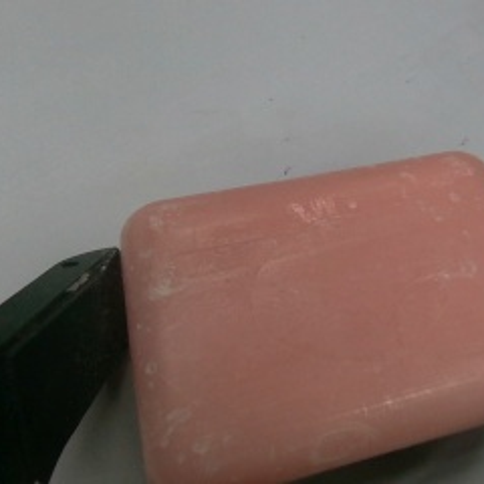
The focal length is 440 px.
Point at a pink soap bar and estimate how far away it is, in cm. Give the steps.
Position in the image: (351, 327)
Opposite edges: (324, 176), (371, 454)
Apparent size = √((371 − 324)² + (454 − 176)²) = 282 px
Real size ≈ 5.0 cm
Distance from the camera = focal length × real size / apparent size = 440 × 5.0 / 282 = 7.8 cm
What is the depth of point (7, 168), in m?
0.114
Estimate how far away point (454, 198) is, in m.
0.084
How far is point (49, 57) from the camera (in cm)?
13.1
